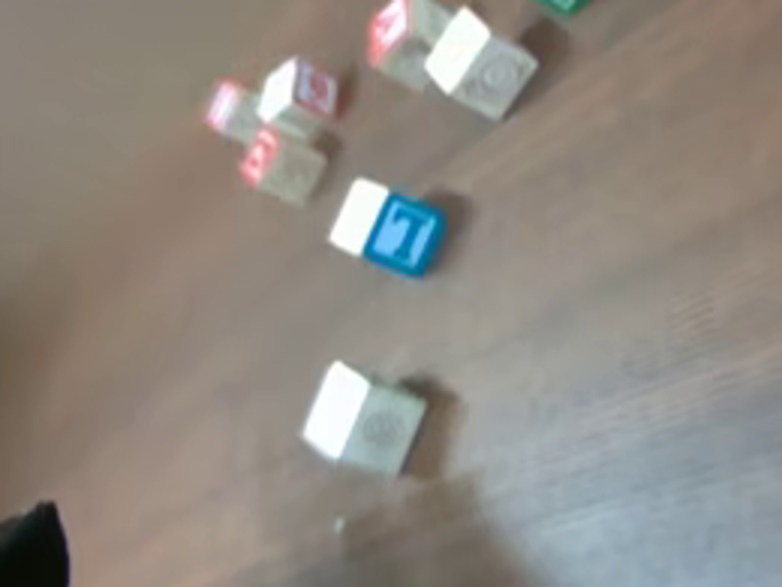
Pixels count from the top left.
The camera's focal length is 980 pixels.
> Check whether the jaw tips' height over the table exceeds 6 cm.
Yes
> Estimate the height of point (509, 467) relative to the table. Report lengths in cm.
0.0 cm
